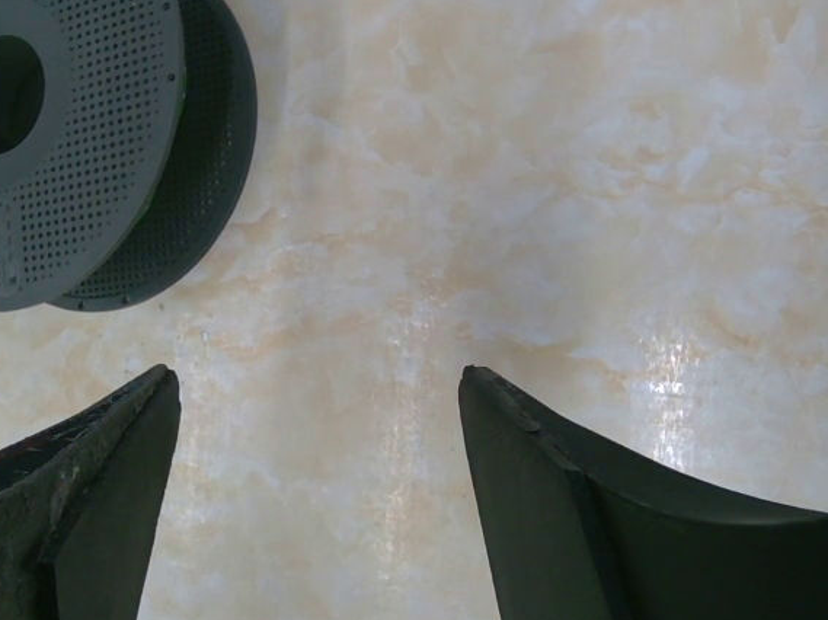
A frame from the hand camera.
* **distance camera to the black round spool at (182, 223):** 32.3cm
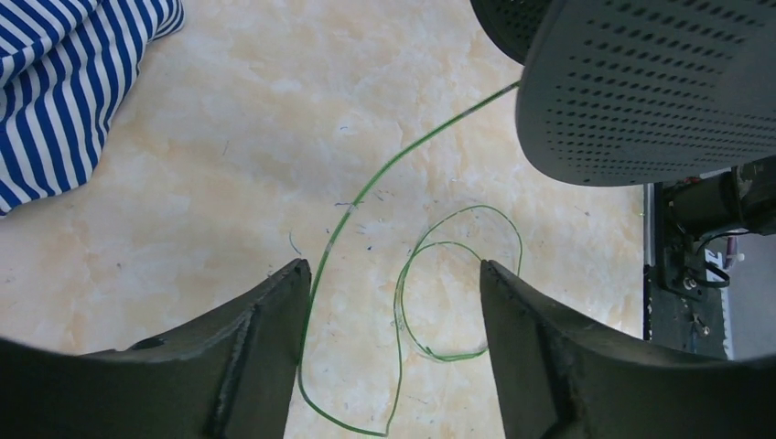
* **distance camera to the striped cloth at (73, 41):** 23.3cm
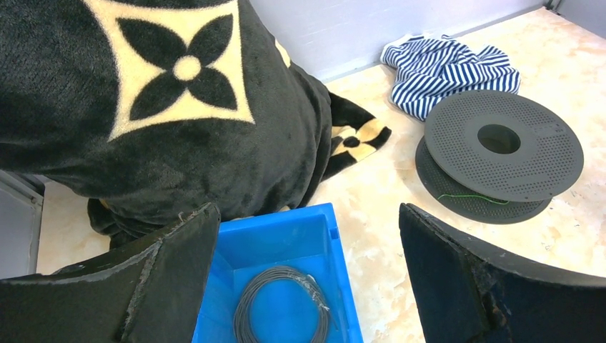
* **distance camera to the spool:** 40.6cm
